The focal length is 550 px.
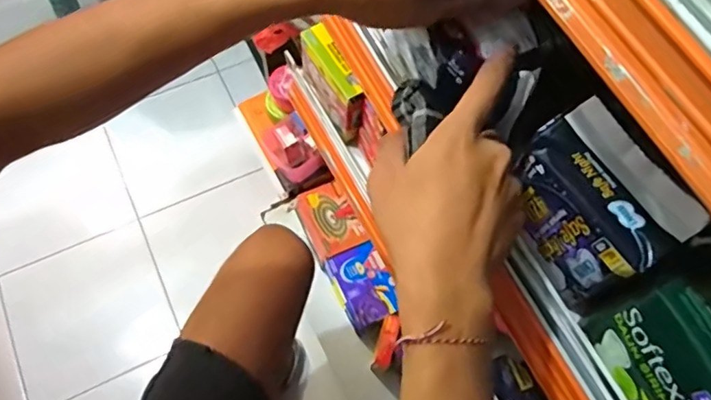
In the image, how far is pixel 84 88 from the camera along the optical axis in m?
0.34

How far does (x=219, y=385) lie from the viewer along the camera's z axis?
0.55 metres

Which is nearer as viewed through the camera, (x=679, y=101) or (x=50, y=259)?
(x=679, y=101)

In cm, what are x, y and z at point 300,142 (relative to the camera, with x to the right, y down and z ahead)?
(-10.9, -11.4, 108.0)

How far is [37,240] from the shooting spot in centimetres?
113.7

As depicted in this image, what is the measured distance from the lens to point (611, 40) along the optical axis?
23.4cm

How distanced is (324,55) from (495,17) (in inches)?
11.78

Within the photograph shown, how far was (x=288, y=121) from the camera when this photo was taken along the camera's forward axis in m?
1.11

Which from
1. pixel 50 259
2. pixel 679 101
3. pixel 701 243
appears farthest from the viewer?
pixel 50 259

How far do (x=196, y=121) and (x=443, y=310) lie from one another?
4.049 ft

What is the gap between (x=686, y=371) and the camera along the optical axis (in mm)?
307

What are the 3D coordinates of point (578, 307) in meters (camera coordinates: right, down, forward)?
(0.164, 0.079, 0.406)

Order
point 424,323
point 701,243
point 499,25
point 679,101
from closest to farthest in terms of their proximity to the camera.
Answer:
point 679,101 < point 424,323 < point 701,243 < point 499,25

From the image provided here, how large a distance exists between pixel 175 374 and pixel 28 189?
77.9cm

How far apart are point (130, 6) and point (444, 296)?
254mm

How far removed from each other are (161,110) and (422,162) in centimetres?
118.2

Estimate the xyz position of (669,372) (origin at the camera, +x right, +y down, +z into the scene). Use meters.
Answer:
(0.179, 0.098, 0.316)

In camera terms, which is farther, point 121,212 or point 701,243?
point 121,212

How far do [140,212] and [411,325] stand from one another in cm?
102.8

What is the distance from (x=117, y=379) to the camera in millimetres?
1060

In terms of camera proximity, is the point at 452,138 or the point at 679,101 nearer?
the point at 679,101

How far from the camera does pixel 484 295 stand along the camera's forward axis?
301mm

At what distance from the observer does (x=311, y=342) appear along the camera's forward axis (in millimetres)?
1099
